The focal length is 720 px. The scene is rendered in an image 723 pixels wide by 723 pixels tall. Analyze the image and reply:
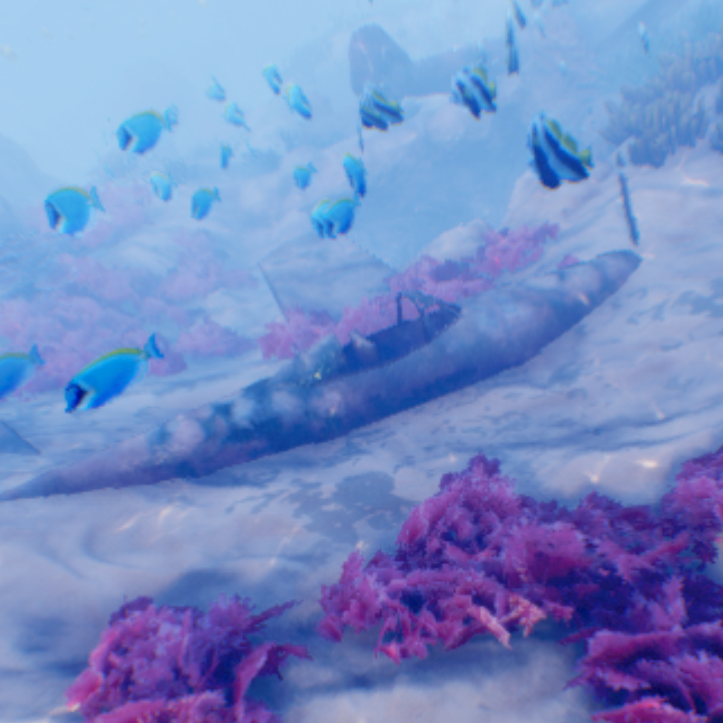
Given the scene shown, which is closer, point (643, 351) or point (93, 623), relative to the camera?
point (93, 623)

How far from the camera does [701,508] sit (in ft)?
17.6

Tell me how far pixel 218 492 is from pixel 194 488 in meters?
0.31

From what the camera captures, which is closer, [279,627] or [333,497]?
[279,627]

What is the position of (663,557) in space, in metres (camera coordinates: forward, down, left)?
(5.03, 1.47, -2.25)

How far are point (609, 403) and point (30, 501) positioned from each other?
6106 mm

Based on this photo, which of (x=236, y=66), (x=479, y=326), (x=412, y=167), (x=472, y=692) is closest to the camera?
(x=472, y=692)

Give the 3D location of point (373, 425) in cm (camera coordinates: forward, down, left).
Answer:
(844, 80, -16)

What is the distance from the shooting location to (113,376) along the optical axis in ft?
14.9

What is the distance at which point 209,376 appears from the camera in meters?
11.8

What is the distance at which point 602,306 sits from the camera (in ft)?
31.4

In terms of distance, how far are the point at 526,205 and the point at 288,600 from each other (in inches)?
389

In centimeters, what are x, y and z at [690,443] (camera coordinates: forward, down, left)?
(654, 79, -310)

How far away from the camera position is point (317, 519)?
6693mm

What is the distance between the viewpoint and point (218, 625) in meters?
4.96

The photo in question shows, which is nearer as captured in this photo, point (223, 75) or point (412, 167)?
point (412, 167)

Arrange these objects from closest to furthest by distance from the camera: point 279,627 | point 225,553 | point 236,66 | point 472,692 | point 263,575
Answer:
point 472,692 < point 279,627 < point 263,575 < point 225,553 < point 236,66

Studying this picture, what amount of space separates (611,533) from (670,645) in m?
1.31

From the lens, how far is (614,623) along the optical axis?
4.57 m

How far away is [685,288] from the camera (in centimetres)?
915

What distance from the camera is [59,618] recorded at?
18.7ft

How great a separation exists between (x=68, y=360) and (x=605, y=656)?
10.3m

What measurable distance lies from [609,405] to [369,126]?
12.9 feet
